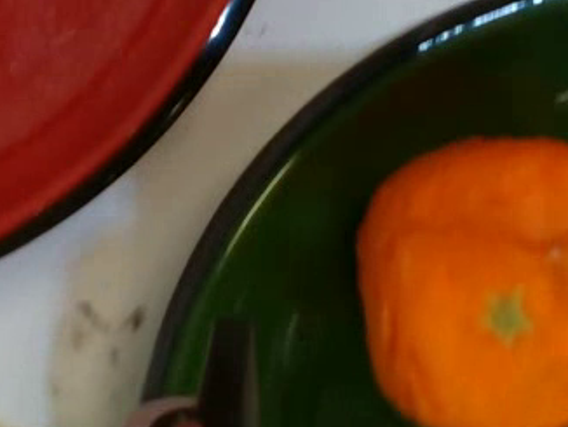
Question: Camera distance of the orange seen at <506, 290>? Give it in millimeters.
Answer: 198

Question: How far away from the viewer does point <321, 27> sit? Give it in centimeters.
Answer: 25.2

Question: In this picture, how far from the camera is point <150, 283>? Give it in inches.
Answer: 10.1

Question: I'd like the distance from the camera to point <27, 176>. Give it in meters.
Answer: 0.233

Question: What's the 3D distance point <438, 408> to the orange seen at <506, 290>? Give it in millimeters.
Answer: 26

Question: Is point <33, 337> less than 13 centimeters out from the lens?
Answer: no

